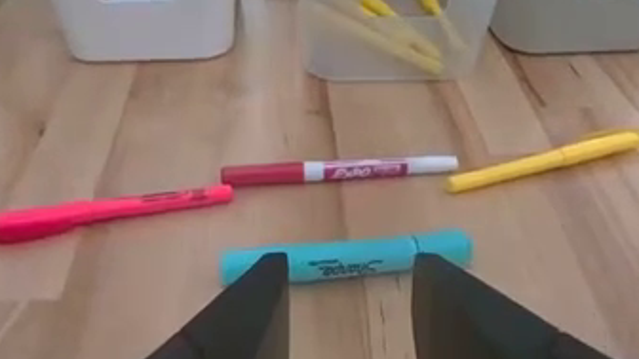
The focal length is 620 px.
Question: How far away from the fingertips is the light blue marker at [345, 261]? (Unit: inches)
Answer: It measures 7.1 in.

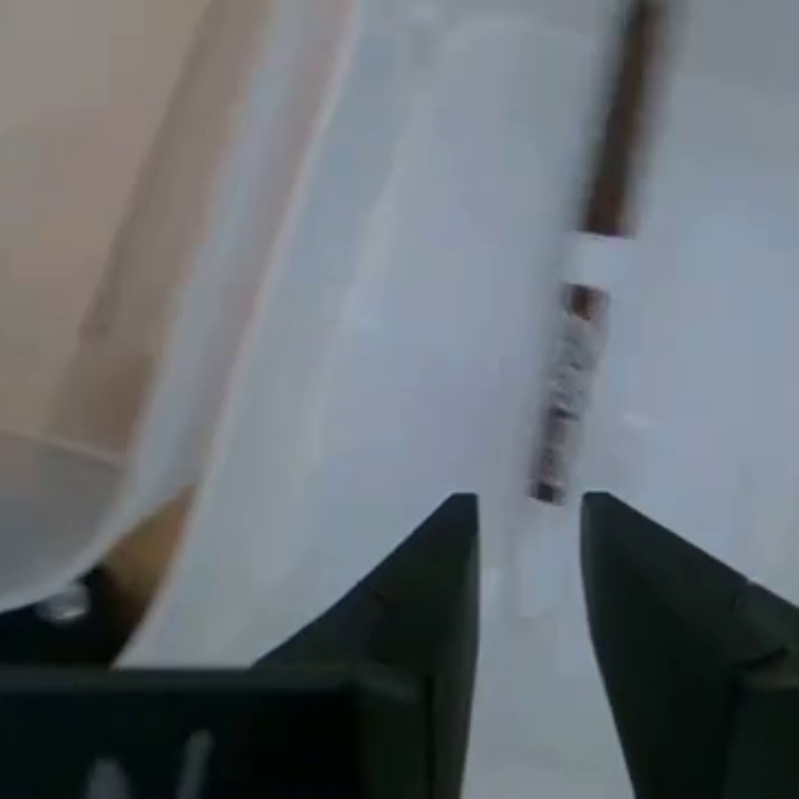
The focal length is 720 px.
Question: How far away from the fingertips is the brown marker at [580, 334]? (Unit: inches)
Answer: It measures 3.5 in.

